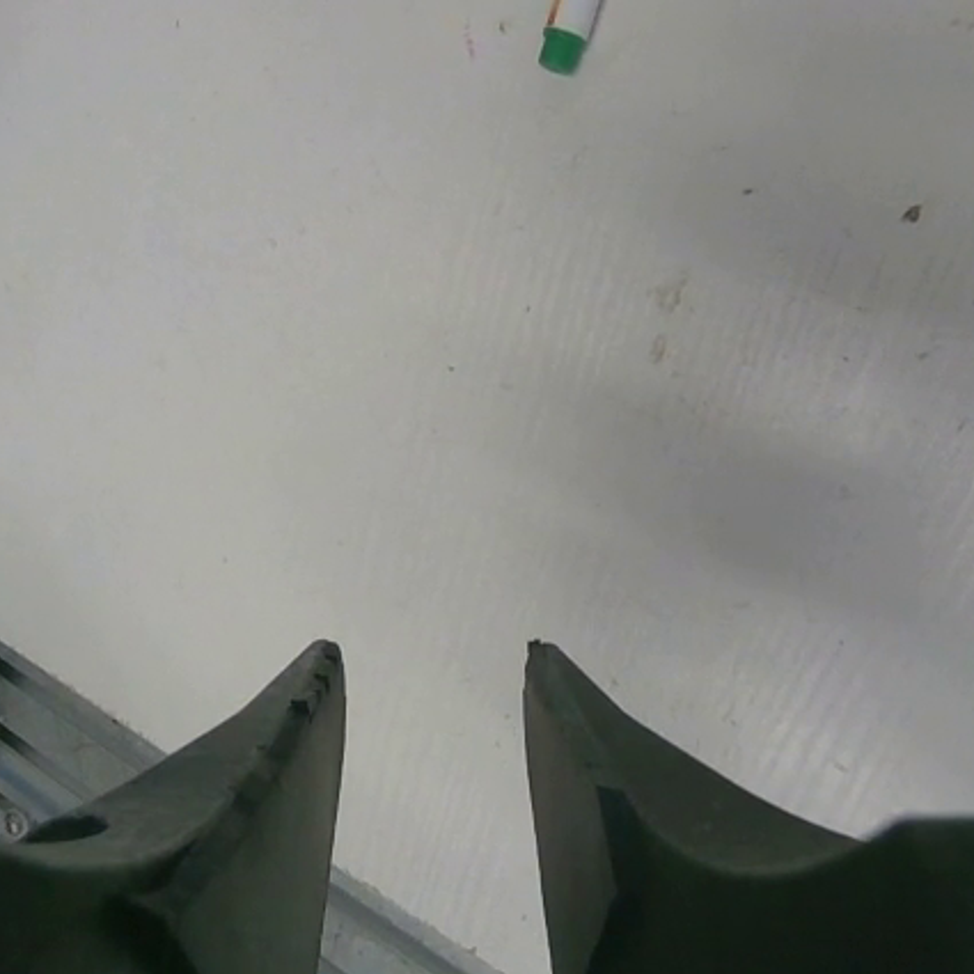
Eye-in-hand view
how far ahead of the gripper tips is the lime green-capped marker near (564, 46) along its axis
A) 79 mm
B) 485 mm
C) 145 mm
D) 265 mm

C

